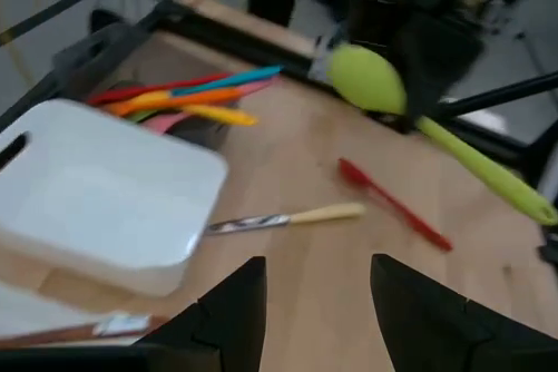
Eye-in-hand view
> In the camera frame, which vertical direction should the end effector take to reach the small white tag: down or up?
Down.
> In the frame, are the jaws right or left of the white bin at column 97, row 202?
Right.
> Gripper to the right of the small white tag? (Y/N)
Y.
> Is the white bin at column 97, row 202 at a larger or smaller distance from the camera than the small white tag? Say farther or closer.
Farther.
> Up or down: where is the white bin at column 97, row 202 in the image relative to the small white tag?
Up.
